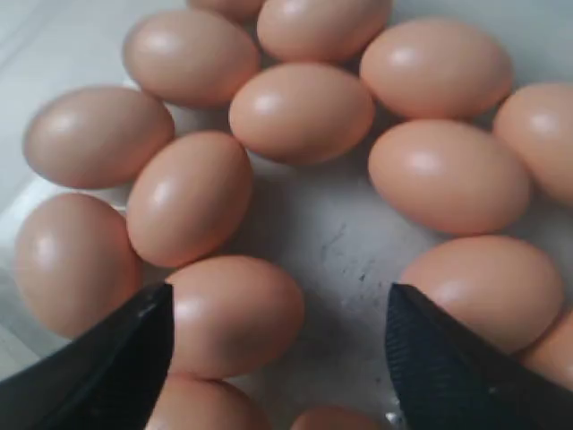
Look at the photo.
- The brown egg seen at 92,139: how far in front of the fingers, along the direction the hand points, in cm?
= 5.8
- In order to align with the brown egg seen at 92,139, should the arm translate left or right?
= left
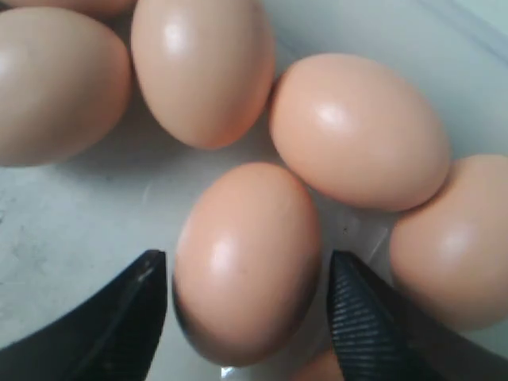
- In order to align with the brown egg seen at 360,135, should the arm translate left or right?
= right
